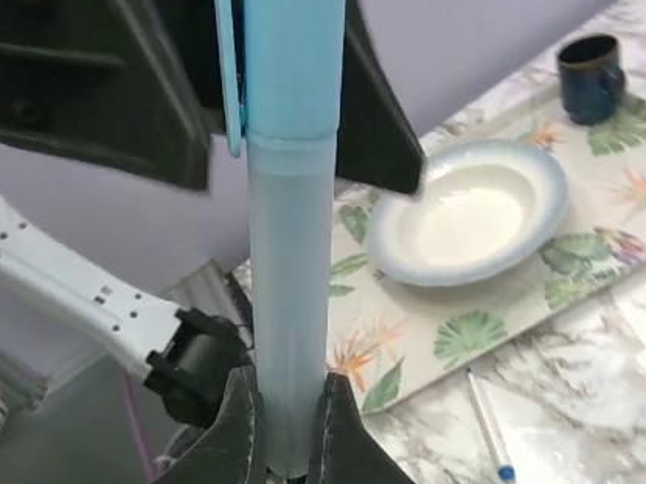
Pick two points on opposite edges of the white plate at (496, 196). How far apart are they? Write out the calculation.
Real span ≈ 20.7 cm
Edge pixels: (371, 257), (562, 170)
Span in pixels = √((562 - 371)² + (257 - 170)²) = 210 px
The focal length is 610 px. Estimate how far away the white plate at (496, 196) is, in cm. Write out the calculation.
Distance = focal length × real span / span in pixels = 610 × 20.7 / 210 = 60.1 cm
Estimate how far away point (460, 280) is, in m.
0.566
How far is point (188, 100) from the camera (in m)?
0.129
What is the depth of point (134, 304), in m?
0.519
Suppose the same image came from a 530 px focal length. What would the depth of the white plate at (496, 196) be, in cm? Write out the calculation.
Distance = focal length × real span / span in pixels = 530 × 20.7 / 210 = 52.2 cm
